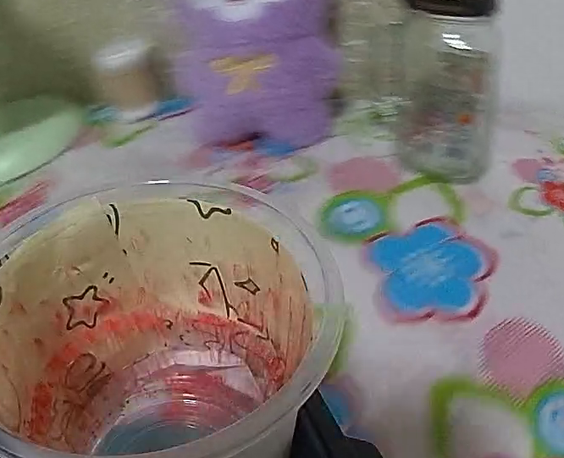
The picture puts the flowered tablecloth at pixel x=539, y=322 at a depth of twenty-seven centimetres.
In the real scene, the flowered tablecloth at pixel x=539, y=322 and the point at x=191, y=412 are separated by twenty-three centimetres, point to point.
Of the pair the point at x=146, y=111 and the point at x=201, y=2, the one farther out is the point at x=146, y=111.
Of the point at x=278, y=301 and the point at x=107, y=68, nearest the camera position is the point at x=278, y=301.
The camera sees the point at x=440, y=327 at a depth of twenty-eight centimetres.
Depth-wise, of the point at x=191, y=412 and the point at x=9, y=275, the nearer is the point at x=9, y=275.
